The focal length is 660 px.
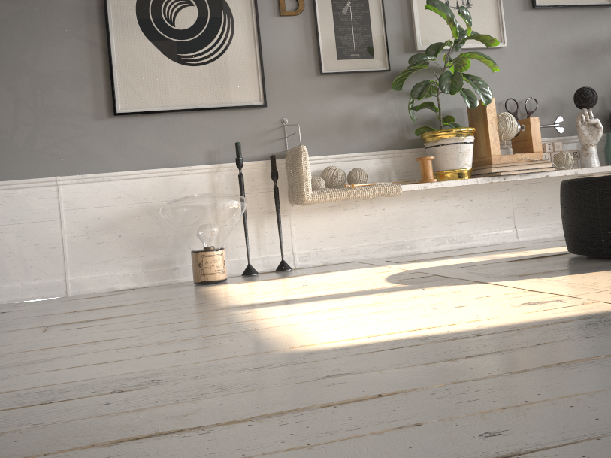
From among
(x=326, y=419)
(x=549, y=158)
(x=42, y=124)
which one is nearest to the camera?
(x=326, y=419)

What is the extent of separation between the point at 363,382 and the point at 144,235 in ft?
7.84

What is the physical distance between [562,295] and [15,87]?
269 cm

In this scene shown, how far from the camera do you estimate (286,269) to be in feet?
11.4

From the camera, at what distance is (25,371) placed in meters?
1.61

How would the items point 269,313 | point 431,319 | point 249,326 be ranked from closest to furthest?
1. point 431,319
2. point 249,326
3. point 269,313

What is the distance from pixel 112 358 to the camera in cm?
167

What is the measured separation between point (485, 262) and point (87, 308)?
1748 mm

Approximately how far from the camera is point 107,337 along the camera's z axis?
198cm

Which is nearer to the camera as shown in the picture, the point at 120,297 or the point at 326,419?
the point at 326,419

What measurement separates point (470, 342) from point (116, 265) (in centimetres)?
231

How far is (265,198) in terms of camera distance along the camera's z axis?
3.59m

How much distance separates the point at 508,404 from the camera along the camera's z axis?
105cm

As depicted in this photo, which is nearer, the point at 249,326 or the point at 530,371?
the point at 530,371

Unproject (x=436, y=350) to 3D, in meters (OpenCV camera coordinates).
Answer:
(0.28, 0.26, 1.46)

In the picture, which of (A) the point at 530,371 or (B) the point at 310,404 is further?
(A) the point at 530,371

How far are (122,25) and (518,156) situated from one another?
226 cm

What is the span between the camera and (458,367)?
1.29m

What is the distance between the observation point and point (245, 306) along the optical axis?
2366 millimetres

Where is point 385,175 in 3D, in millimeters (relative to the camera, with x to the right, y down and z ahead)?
(456, -304, 3785)

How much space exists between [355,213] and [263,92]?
2.78 feet

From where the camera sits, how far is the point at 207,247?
3.17 metres

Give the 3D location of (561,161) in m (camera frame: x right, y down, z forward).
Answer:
(1.45, -0.39, 3.81)
